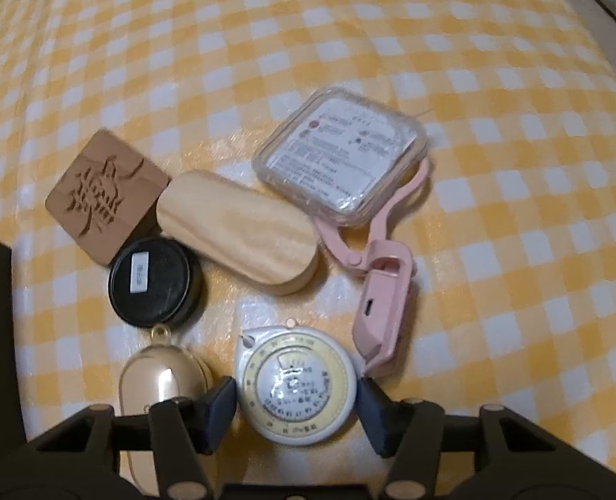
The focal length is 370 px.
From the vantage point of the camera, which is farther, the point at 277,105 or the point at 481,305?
the point at 277,105

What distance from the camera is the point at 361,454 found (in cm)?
15.4

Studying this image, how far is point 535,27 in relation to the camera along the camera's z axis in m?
0.235

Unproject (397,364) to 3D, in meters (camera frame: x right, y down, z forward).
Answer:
(0.043, 0.054, 0.167)

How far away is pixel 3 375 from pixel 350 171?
0.238 m

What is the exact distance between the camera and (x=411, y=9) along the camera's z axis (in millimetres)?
237

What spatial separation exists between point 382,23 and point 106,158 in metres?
0.208

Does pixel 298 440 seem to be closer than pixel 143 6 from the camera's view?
Yes

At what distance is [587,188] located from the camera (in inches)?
7.53

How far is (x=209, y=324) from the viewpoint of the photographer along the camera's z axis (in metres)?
0.180

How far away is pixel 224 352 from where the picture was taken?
0.174 metres

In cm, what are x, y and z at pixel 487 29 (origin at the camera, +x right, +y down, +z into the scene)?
(14.0, -17.8, 23.1)

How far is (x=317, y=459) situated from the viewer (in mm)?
155

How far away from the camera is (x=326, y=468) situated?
6.04 inches

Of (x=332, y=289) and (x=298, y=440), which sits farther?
(x=332, y=289)

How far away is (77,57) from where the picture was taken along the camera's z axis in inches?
9.68

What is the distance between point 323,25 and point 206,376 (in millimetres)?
239

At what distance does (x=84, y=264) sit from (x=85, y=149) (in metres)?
0.075

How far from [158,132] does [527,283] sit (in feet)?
0.775

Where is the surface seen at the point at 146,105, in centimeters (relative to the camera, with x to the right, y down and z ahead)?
(-10.9, -10.2, 22.5)

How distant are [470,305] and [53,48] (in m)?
0.392

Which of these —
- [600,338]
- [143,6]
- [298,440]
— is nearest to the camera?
[298,440]

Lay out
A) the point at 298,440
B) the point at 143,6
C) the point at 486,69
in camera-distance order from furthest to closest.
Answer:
the point at 143,6 → the point at 486,69 → the point at 298,440
